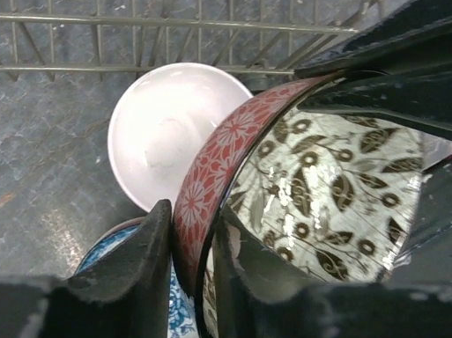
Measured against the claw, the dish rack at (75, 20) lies left.
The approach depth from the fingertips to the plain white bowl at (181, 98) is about 13.3 centimeters.
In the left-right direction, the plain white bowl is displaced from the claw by 0.8 centimeters left.
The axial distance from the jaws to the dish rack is 10.7 centimeters.
